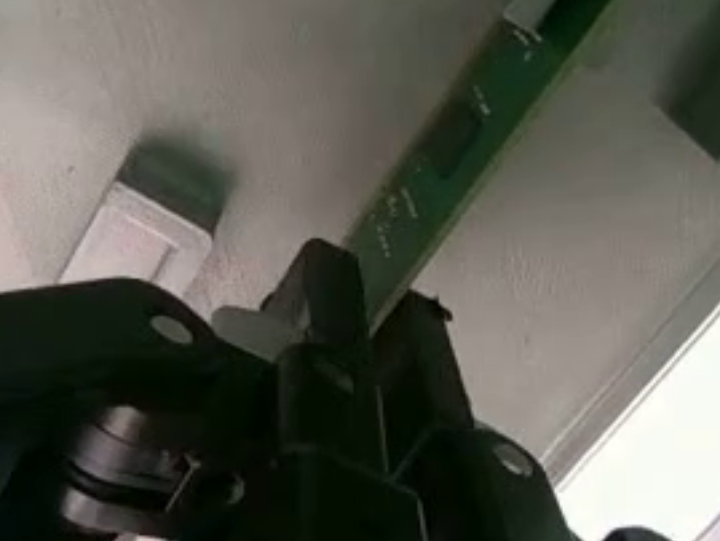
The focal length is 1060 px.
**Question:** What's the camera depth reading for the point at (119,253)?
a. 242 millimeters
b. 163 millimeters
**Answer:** b.

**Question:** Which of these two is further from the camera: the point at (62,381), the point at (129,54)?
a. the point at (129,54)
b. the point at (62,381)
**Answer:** a.

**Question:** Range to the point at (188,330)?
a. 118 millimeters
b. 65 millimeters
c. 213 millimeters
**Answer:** a.

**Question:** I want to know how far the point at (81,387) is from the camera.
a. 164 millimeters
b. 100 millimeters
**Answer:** b.

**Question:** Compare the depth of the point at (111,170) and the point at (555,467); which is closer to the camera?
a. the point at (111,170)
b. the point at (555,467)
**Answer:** a.

